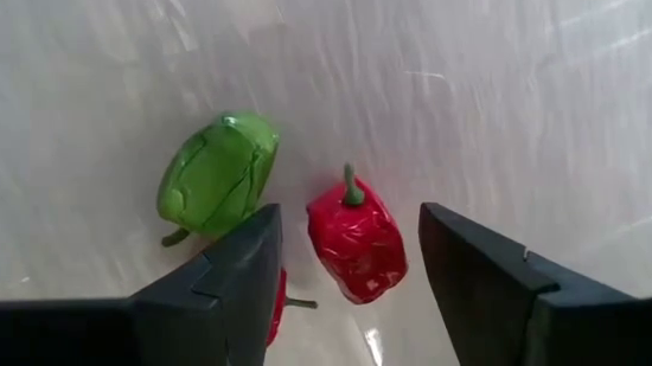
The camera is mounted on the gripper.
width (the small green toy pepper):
25 mm
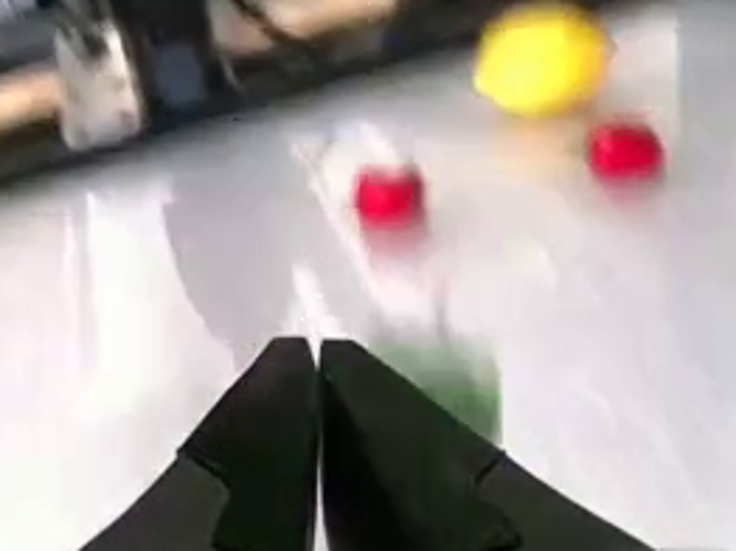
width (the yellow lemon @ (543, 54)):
66 mm
